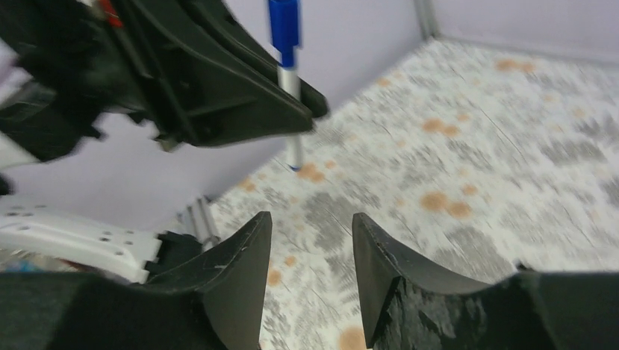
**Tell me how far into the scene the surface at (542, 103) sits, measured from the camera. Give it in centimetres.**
53.2

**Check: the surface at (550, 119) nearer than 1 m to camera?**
yep

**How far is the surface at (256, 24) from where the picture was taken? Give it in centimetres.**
67.9

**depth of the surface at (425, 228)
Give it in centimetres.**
47.1

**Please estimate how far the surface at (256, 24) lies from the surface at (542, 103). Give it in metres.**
0.557

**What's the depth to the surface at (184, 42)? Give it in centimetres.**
16.9

